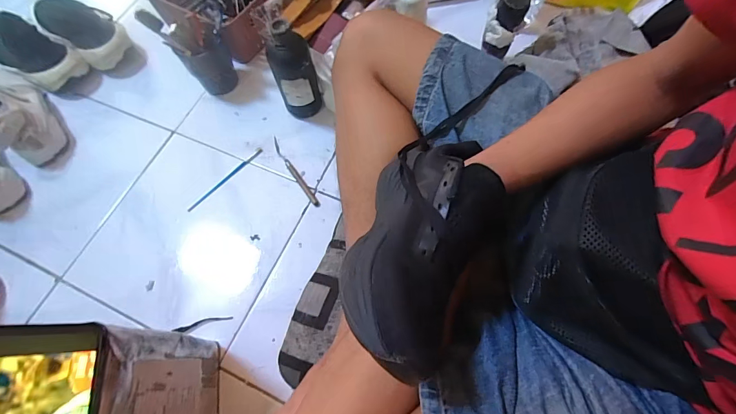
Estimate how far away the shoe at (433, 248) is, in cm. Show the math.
Edges: (476, 142), (379, 364)
Actual size across the line of sight ≈ 23.9 cm
Apparent size = √((476 − 379)² + (364 − 142)²) = 242 px
Focal length ≈ 360 px
Depth = focal length × actual size / apparent size = 360 × 23.9 / 242 = 35.6 cm
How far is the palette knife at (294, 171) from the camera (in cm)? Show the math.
Edges: (273, 139), (319, 206)
Actual size across the line of sight ≈ 14.0 cm
Apparent size = √((319 − 273)² + (206 − 139)²) = 81 px
Depth = focal length × actual size / apparent size = 360 × 14.0 / 81 = 62.2 cm
